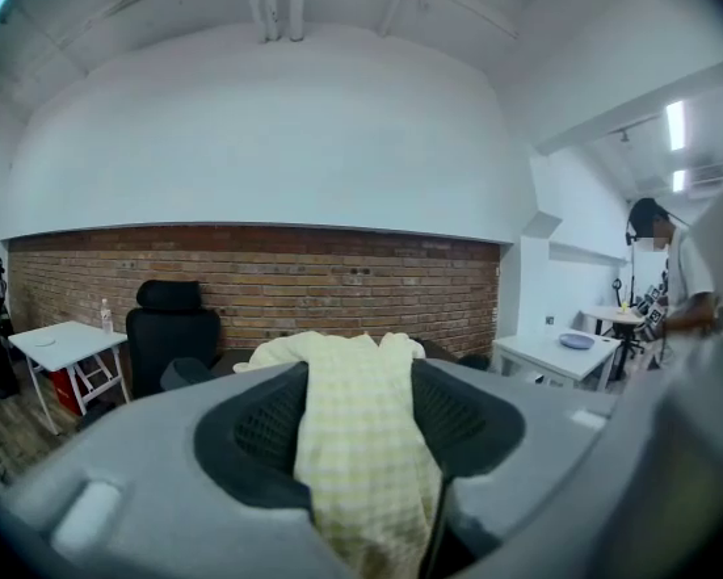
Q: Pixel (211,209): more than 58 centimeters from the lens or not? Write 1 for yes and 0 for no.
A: 1
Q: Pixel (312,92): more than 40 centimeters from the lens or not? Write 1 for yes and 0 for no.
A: 1
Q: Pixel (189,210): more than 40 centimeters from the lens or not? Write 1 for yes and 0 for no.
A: 1
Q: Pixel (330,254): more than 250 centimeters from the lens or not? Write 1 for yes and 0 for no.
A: 0
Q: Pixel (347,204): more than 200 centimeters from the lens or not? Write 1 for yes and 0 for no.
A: 0
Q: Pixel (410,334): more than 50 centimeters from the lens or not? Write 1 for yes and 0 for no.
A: 1
